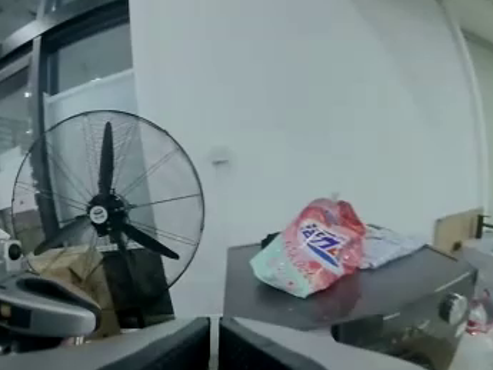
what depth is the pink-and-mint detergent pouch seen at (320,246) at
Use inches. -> 17.5in.
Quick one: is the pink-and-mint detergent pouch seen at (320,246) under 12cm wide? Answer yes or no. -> No.
